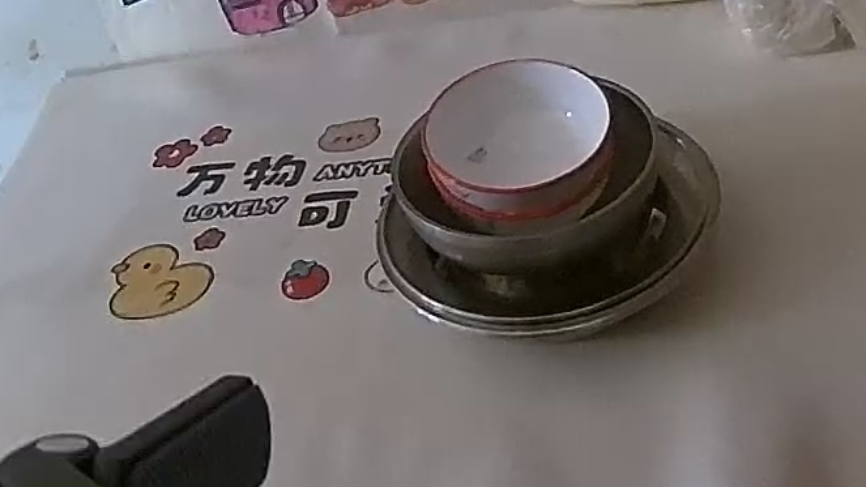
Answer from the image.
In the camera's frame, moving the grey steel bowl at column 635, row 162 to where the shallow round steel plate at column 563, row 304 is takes 3.3 cm to the left, 6.2 cm down and 2.3 cm back.
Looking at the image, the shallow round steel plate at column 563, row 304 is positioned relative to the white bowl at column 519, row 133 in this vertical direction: down.
